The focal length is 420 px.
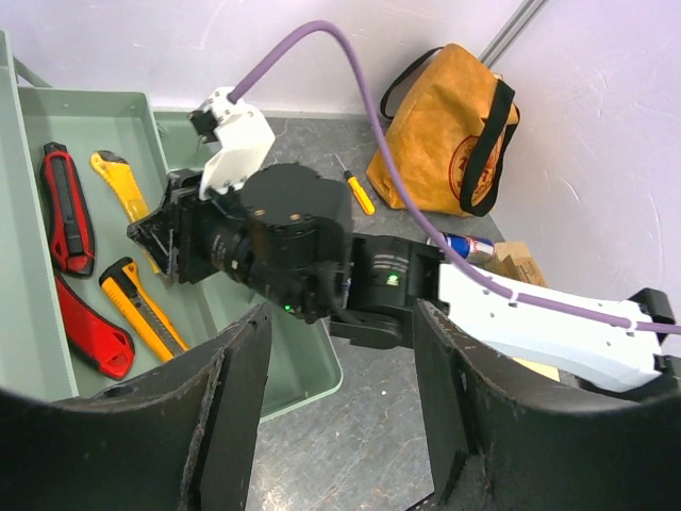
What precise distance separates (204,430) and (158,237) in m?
0.334

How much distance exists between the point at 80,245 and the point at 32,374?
146mm

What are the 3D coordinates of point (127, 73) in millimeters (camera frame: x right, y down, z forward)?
(-347, -288, 652)

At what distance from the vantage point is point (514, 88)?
92.4 centimetres

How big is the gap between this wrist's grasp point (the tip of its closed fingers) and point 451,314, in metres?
0.173

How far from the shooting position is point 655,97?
0.712m

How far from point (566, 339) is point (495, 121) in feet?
1.590

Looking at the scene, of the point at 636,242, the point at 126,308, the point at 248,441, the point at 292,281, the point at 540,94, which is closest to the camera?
the point at 248,441

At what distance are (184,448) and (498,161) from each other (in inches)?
32.72

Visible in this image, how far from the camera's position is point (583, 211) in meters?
0.840

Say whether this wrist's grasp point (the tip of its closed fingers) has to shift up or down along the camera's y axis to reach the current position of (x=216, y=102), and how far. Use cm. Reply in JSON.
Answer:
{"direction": "up", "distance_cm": 13.1}

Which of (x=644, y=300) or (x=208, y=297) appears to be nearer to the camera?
(x=644, y=300)

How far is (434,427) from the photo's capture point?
112 mm

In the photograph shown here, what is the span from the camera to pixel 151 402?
0.209 feet

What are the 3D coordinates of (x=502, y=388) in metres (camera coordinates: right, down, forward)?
(0.028, 0.023, 0.074)

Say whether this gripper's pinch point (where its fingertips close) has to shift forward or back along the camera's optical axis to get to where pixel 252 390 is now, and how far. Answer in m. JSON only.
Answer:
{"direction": "back", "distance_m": 0.031}

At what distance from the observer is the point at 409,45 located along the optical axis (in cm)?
84.2

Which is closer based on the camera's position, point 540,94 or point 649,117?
point 649,117

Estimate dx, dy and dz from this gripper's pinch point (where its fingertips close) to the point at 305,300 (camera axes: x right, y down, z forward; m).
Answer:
(-0.028, 0.013, 0.160)

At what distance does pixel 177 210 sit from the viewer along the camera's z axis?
1.058ft

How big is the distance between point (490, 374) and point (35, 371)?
0.337m

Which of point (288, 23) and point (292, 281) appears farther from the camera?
point (288, 23)

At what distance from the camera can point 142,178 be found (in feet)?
1.589

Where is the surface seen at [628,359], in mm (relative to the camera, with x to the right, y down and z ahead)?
(206, 75, 301)

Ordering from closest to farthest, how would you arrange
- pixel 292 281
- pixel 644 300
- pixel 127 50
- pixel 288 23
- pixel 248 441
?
pixel 248 441 < pixel 292 281 < pixel 644 300 < pixel 127 50 < pixel 288 23

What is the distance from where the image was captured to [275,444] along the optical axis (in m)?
0.528

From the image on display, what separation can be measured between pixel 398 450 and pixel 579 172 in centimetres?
64.4
